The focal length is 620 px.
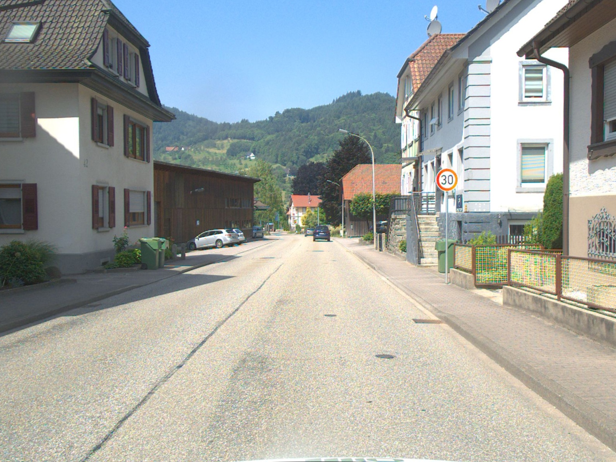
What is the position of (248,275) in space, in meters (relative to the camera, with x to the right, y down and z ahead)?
(-1.91, 1.35, 20.05)

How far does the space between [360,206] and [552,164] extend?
28.9 meters

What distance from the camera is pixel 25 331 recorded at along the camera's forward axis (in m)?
9.87

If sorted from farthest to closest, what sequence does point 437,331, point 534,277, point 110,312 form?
point 110,312
point 534,277
point 437,331

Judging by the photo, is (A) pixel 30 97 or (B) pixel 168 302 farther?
(A) pixel 30 97

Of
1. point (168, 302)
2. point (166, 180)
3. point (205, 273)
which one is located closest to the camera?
point (168, 302)

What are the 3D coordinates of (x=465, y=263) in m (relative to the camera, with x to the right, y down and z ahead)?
(4.00, 0.79, 15.72)

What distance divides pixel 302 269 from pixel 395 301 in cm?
965

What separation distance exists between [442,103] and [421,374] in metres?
20.1

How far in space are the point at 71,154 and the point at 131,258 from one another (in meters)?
4.00

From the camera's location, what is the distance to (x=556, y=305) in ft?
30.0

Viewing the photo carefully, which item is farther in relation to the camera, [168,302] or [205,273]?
[205,273]

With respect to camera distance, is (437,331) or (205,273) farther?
(205,273)

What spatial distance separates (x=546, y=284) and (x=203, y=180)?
53.5 m

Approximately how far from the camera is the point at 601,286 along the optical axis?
7842mm

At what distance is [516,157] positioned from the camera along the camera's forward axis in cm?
2021

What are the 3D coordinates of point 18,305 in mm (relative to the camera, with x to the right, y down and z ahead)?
(-5620, 1372, 12221)

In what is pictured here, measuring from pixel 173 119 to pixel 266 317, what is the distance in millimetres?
22155

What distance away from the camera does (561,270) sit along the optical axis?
30.1 ft

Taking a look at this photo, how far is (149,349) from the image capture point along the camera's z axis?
7809 millimetres

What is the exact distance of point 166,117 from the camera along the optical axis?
29.7 m

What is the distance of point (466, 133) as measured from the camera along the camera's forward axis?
818 inches

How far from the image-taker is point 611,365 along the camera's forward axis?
637 cm
